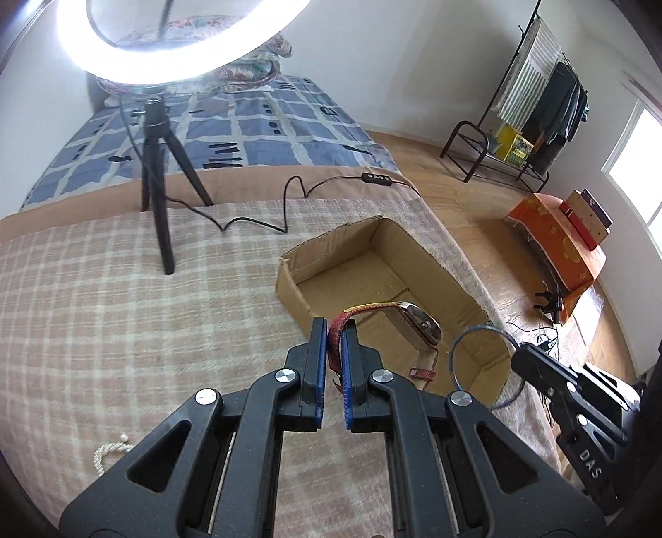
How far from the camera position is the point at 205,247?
30.3 centimetres

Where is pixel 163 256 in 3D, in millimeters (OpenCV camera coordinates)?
(-205, -5, 262)

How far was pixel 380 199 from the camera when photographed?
0.48m

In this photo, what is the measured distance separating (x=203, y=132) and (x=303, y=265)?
49.8cm

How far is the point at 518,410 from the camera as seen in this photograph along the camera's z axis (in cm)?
25.6

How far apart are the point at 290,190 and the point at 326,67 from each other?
1.26 m

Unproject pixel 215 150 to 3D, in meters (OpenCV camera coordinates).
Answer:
(-0.254, -0.243, 0.480)

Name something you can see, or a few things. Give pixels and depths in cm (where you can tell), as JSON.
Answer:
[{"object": "thin blue bangle", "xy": [476, 364]}, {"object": "checked blanket", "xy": [104, 311]}, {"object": "clothes rack", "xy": [534, 103]}, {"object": "black tripod", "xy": [159, 177], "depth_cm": 22.3}, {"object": "open cardboard box", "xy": [372, 264], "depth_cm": 35.1}, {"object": "wristwatch", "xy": [418, 327], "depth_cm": 11.8}]

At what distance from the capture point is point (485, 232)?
1214mm

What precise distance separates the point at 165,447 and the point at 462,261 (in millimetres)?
460

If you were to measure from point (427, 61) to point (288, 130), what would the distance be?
54.95 inches

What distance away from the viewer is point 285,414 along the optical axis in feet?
0.21

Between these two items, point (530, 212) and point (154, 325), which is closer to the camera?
point (154, 325)

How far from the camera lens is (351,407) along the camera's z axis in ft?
0.22

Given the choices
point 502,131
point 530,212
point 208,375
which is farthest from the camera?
point 502,131

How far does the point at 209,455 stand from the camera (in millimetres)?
46

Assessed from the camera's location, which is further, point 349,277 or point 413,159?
point 413,159

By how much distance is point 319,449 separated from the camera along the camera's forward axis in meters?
0.19
